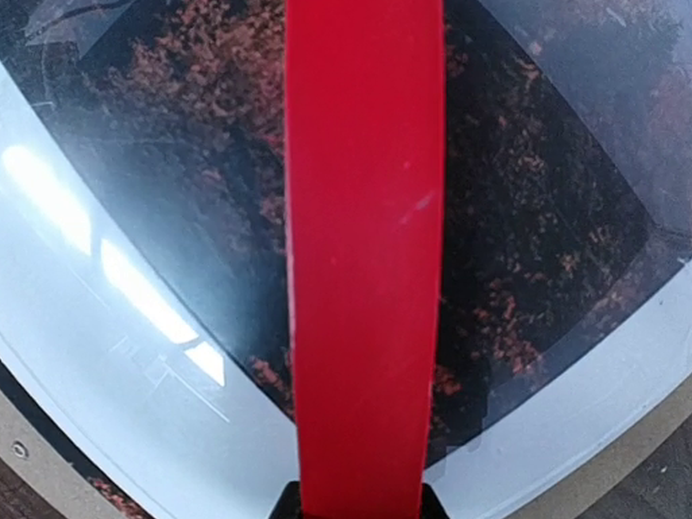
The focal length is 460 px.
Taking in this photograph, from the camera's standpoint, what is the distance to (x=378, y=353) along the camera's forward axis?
6.3 cm

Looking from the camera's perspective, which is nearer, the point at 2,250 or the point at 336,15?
the point at 336,15

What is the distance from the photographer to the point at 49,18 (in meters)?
0.071

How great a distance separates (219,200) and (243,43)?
2.9cm

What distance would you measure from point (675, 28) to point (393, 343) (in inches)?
3.44

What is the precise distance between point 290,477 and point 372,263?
60mm

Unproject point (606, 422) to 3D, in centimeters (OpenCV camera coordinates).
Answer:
(6.1, 3.8, 9.1)

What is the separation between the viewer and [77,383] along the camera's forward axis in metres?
0.088

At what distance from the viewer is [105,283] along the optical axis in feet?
0.273

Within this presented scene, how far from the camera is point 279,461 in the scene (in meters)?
0.092

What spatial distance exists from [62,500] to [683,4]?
19.6 centimetres

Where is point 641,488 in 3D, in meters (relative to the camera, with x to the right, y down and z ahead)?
(0.085, 0.066, 0.101)

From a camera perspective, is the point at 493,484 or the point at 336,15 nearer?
the point at 336,15

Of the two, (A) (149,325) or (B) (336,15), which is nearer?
(B) (336,15)

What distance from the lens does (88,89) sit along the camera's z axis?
7.5 centimetres

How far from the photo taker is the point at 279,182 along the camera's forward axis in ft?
0.259

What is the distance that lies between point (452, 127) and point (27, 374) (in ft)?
0.353

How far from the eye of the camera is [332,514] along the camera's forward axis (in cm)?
7.0

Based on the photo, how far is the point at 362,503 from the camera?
7.0 centimetres

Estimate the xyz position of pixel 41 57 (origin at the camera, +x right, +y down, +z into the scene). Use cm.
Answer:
(-6.2, -4.1, 7.3)

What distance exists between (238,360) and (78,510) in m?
0.073
